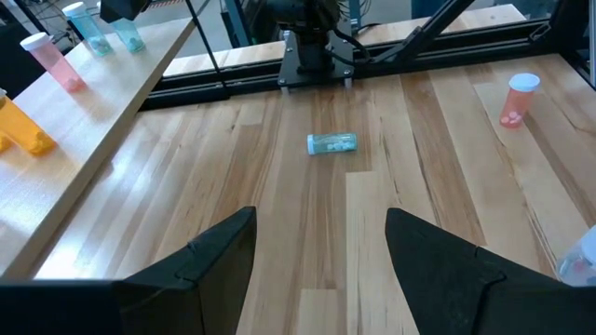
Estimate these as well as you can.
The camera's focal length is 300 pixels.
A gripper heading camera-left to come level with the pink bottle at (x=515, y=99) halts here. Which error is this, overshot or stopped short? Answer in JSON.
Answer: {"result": "overshot"}
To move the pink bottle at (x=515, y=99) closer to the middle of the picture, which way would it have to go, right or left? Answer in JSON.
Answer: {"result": "left"}
